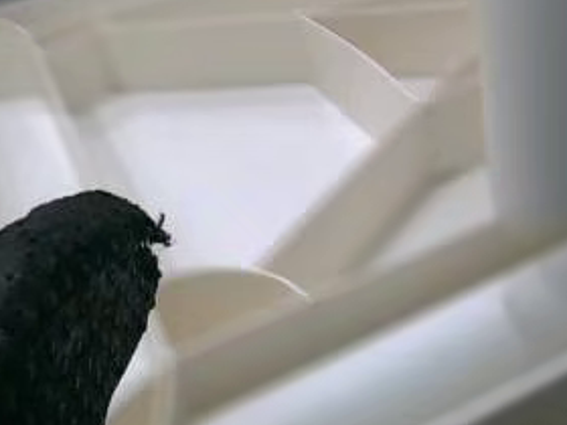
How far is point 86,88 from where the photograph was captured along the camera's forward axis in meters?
0.38

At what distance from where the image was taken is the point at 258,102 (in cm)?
34.7

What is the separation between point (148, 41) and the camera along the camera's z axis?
0.36 metres

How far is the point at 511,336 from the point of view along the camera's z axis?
165 millimetres

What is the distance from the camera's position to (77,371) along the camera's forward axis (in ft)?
0.26

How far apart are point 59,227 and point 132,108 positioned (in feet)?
0.94

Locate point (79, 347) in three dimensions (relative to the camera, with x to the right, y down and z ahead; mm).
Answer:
(-19, 13, 81)

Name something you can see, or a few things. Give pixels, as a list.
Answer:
- empty socket (221,304)

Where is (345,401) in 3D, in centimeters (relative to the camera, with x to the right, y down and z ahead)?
(1.2, 3.7, 16.2)

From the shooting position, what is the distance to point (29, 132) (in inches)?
13.92

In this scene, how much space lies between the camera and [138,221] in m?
0.10

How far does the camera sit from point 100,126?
1.172ft

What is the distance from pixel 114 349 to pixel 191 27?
0.923 feet
